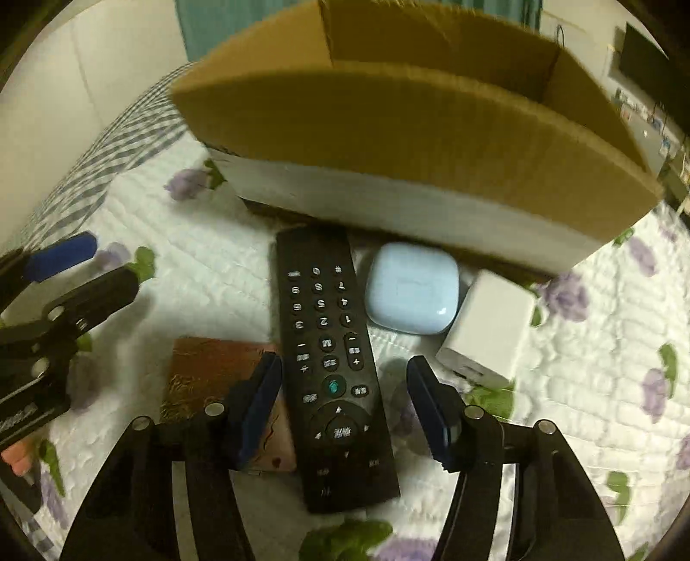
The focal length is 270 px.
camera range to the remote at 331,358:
0.118 m
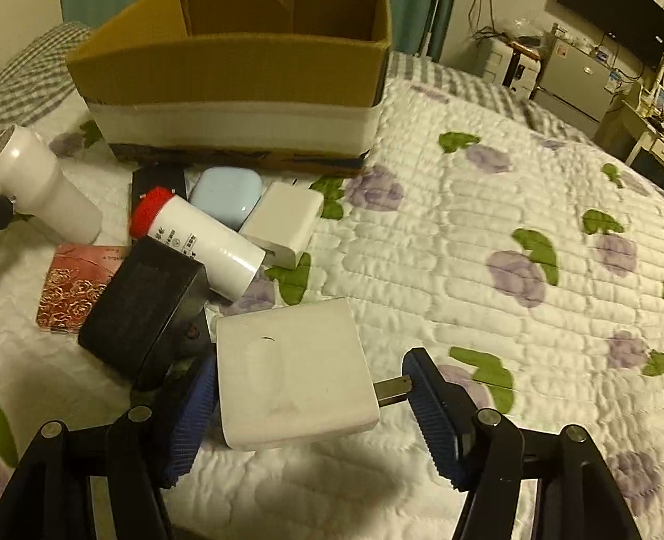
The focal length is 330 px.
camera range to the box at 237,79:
0.156 m
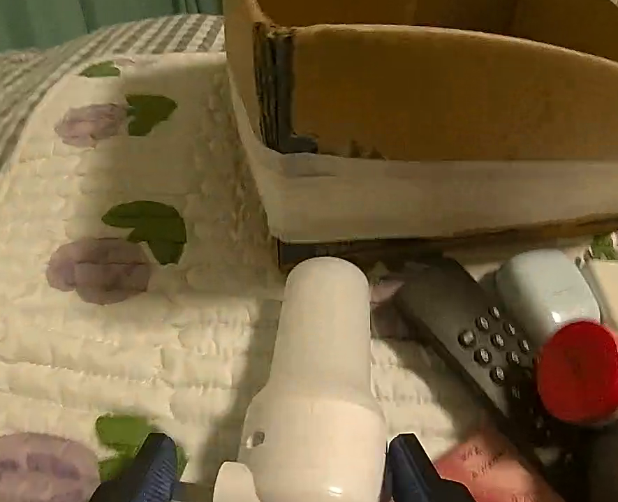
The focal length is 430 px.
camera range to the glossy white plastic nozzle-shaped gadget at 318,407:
0.103 m
